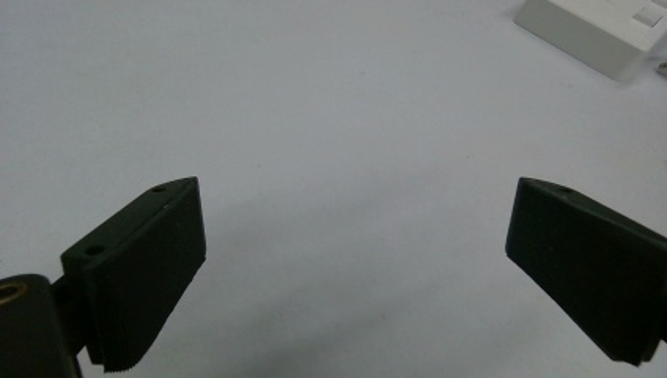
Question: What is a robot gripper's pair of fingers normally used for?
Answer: Grasping and holding objects

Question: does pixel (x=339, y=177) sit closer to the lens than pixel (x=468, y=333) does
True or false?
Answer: false

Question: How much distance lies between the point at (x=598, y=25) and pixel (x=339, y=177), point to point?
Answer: 21.7 cm

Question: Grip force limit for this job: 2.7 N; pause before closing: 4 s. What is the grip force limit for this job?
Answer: The grip force limit is 2.7 N.

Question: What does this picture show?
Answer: Two dark gripper fingers are held open over a plain, pale surface, with part of a white boxy object in the top right corner.

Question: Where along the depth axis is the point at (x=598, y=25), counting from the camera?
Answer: 23.0 cm

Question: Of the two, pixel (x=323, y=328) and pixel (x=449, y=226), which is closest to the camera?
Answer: pixel (x=323, y=328)

